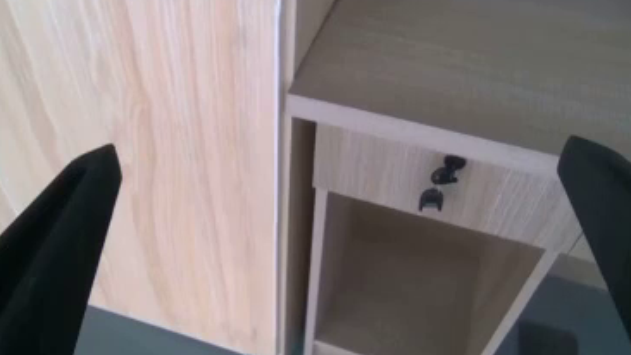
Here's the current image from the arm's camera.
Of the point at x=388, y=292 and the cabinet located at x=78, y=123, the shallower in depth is the cabinet located at x=78, y=123.
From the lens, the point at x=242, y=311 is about 918 mm away.
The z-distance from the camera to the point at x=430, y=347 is 1015 mm.
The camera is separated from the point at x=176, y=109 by 618 mm.
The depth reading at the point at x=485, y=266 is 1031 mm.
